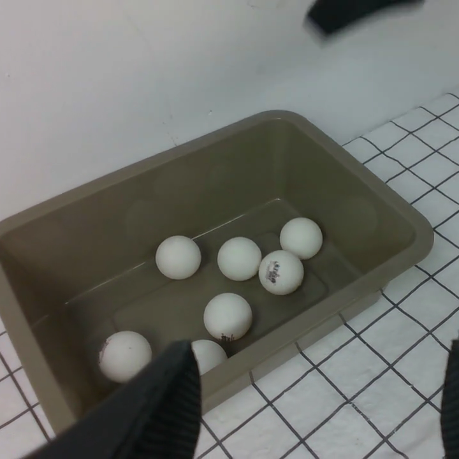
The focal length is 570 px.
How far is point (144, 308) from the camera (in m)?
0.511
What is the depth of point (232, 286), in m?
0.525
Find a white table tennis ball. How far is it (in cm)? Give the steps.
Location: (240, 252)
Edge pixels: (217, 259), (261, 259)
Size in pixels = 261 - 217 = 44 px
Real size ≈ 3.9 cm
Depth = focal length · real size / size in pixels = 570 · 3.9 / 44 = 50.5 cm
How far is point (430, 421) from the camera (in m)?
0.442
